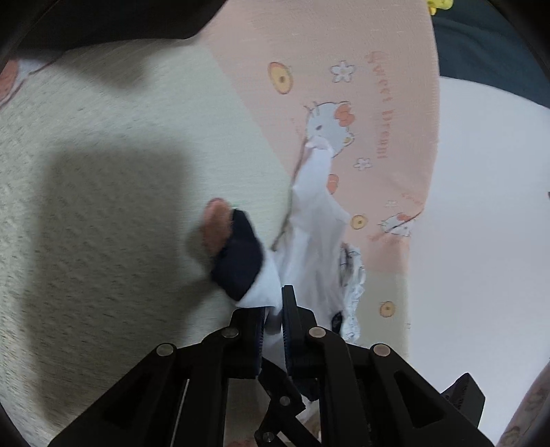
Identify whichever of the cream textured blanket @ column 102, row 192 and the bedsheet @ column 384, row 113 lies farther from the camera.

Farther: the bedsheet

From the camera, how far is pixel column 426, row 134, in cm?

About 43.1 cm from the camera.

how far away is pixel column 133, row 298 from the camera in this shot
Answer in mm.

Depth: 84 mm.

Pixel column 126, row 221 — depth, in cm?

That's 8.6 cm.

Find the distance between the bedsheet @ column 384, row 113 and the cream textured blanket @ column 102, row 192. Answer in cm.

55.2 cm

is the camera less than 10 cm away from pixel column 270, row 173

no

